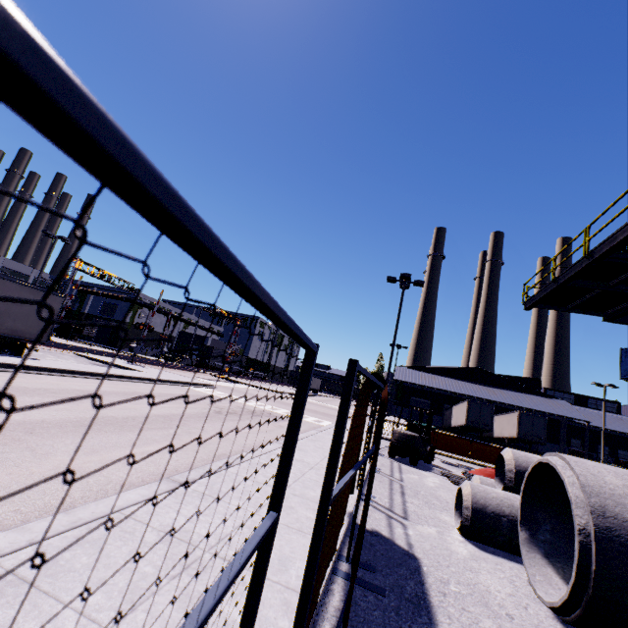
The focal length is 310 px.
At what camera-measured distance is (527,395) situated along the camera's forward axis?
45625 millimetres

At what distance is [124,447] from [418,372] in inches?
1918

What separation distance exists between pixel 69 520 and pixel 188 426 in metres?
7.27

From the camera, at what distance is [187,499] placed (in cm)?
446

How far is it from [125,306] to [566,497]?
6532 centimetres

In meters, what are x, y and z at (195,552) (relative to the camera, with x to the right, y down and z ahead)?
(-1.24, 2.51, 3.30)

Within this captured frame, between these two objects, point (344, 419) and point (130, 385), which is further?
point (130, 385)

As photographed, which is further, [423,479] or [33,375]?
[33,375]

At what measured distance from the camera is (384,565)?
14.0 ft

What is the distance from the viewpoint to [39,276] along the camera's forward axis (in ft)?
96.3

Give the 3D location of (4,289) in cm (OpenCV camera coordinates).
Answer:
(-1474, -114, 1495)

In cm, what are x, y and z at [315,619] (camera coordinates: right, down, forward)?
(1, 290, 298)

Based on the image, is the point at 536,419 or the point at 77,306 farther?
the point at 77,306

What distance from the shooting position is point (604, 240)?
8.93 metres

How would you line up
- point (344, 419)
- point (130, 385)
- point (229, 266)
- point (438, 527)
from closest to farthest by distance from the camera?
point (229, 266)
point (344, 419)
point (438, 527)
point (130, 385)

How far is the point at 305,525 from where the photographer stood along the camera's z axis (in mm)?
4551

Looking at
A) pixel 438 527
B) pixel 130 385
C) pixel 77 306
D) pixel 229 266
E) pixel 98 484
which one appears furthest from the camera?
pixel 77 306

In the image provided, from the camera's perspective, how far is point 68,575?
102 inches

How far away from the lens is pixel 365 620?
3125mm

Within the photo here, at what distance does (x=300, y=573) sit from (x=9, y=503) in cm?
364

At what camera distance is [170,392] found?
56.1ft

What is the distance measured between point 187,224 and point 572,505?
5564 mm

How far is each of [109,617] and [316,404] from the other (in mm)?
36180
